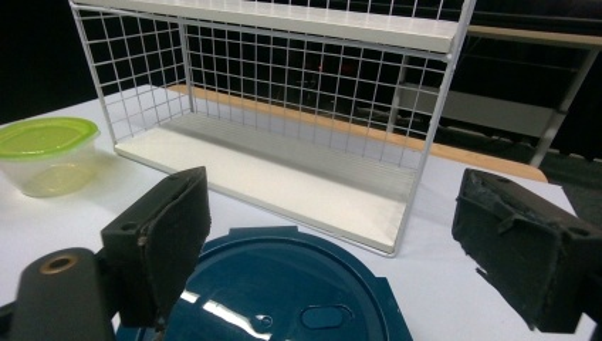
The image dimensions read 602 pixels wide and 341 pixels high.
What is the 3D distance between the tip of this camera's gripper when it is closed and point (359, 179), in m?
0.284

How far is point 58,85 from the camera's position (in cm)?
110.4

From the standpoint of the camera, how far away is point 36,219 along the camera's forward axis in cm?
31.5

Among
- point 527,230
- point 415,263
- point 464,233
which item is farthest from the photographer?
point 415,263

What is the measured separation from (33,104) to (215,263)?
4.041 ft

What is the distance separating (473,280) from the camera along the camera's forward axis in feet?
0.917

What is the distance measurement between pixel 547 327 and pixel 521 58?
66.70 inches

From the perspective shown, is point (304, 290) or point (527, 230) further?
point (304, 290)

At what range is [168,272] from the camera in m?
0.070

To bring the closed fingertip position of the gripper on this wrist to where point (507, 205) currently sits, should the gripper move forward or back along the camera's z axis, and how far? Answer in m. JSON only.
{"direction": "back", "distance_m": 0.040}

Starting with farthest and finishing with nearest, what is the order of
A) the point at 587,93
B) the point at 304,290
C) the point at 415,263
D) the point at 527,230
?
the point at 587,93, the point at 415,263, the point at 304,290, the point at 527,230

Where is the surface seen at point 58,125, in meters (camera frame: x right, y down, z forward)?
(-0.292, -0.054, 0.370)

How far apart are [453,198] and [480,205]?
13.39 inches

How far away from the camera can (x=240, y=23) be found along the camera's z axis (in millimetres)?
257

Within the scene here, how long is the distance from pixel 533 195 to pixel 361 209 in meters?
0.266

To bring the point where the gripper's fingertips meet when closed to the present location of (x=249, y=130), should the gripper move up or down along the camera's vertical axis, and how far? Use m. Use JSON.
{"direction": "up", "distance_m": 0.071}

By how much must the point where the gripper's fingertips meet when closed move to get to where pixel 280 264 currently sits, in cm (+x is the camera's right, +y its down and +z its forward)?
(-2.2, 5.6, 9.0)

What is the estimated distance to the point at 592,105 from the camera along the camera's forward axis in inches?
63.12

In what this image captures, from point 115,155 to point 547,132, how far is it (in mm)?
1749

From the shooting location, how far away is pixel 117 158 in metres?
0.425

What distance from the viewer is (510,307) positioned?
10.09 inches

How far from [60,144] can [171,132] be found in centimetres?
15.3

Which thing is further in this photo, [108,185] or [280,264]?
[108,185]

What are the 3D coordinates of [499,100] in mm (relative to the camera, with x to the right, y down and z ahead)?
(947, -334, 1462)

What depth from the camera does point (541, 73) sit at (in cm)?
137.0

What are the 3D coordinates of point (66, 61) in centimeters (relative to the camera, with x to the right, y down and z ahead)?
(-84.9, -39.3, 110.9)

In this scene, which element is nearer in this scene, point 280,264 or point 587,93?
point 280,264
